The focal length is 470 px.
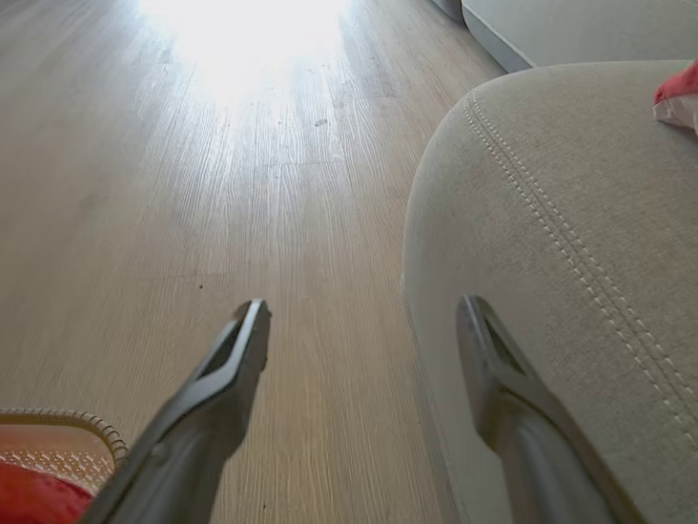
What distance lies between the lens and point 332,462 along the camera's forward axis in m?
0.499

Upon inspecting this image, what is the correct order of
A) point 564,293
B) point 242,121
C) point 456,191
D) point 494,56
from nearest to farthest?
point 564,293, point 456,191, point 242,121, point 494,56

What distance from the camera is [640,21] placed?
681 millimetres

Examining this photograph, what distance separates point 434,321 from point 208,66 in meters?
1.230

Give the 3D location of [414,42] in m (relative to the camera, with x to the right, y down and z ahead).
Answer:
(0.207, -0.693, 1.442)

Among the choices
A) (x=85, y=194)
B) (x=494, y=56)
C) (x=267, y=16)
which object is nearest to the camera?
(x=85, y=194)

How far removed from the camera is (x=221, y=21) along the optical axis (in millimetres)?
1648

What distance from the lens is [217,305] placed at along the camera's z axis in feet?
2.161

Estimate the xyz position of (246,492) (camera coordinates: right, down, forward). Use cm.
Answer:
(-10.1, 22.8, 47.9)

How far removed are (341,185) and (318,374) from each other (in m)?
0.404

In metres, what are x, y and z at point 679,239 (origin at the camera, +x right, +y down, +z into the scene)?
(0.144, -0.010, 0.200)

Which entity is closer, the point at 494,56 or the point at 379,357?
the point at 379,357

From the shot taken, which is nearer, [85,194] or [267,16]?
[85,194]

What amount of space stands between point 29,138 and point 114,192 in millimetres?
345

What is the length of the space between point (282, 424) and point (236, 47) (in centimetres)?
128.1

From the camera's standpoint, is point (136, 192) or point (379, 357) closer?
point (379, 357)

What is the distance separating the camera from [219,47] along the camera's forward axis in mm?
1447

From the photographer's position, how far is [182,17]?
1.687 m

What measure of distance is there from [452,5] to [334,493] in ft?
5.042

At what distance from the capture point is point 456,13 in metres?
1.515

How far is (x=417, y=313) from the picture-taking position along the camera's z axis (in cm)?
42.1

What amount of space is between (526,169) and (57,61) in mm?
1582

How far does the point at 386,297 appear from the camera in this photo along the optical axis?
66.6 cm
